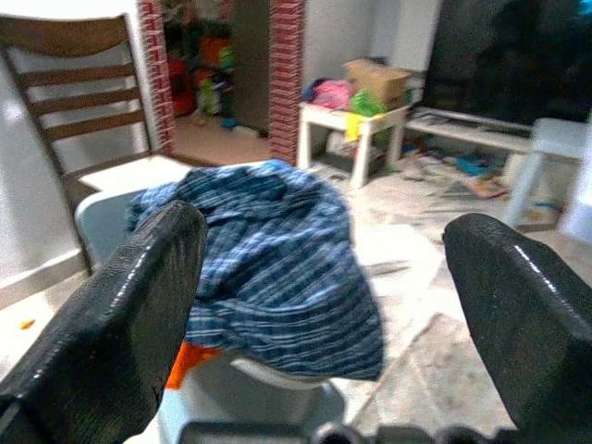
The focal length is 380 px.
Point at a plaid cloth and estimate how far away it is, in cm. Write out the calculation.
Location: (284, 298)
Edges: (223, 168), (283, 370)
Size in the image = sqrt((283 - 223)^2 + (370 - 168)^2) = 211 px
Actual size ≈ 21.8 cm
Distance = focal length * actual size / size in the image = 380 * 21.8 / 211 = 39.3 cm
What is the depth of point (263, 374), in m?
0.386
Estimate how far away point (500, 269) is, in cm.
7.7
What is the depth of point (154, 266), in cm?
6.8
